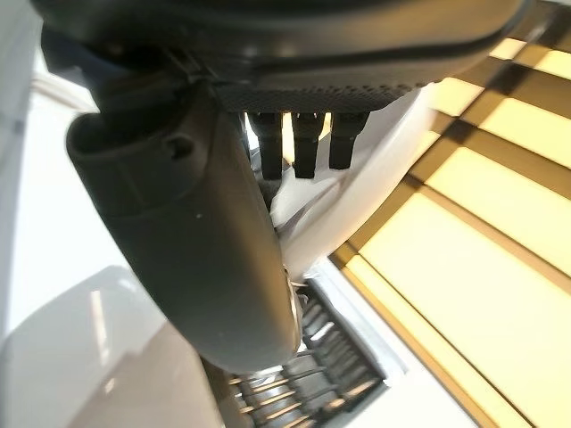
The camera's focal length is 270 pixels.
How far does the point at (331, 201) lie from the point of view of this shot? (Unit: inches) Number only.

4.1

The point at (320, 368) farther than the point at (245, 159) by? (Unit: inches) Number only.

16.2

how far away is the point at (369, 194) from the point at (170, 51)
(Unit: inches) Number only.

3.0

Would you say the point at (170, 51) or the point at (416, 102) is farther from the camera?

point at (416, 102)

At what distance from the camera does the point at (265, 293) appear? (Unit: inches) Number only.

3.0

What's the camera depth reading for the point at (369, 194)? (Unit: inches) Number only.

3.9

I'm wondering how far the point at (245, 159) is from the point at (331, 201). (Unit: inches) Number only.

1.9

